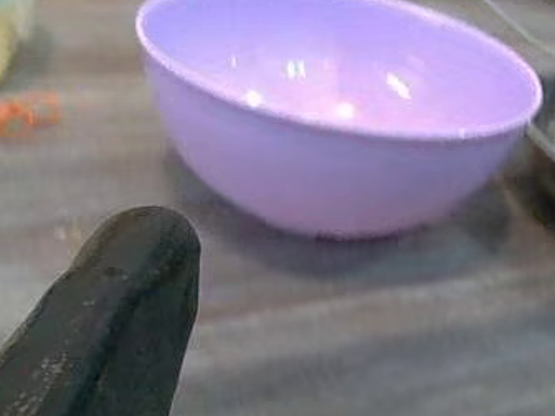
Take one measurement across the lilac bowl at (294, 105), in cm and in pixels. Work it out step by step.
True size ≈ 11.9 cm
Edge pixels: (151, 83), (520, 140)
Apparent size = √((520 − 151)² + (140 − 83)²) = 373 px
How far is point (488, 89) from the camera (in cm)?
27.0
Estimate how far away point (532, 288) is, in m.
0.244
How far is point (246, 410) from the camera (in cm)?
17.5
